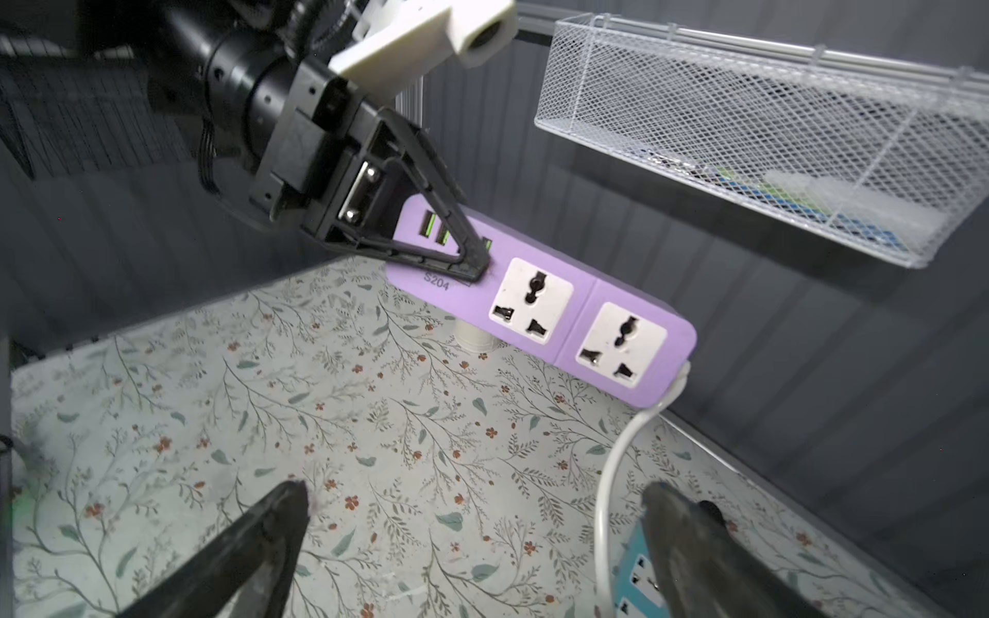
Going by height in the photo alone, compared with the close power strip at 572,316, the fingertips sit lower.
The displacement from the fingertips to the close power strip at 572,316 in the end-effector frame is 4.5 cm to the right, 0.5 cm up and 9.0 cm forward.
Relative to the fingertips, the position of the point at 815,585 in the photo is lower.
